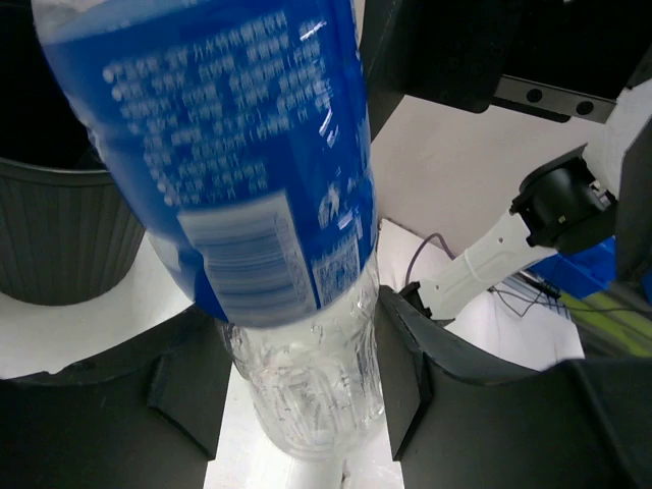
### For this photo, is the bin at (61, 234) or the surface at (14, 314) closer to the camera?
the bin at (61, 234)

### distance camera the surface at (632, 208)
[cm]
11.9 cm

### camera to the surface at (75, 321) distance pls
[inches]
19.1 in

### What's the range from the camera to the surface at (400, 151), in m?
0.772 m

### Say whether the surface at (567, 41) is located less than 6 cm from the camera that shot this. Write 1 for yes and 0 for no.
0

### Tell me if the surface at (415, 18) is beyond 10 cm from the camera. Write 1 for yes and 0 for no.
1

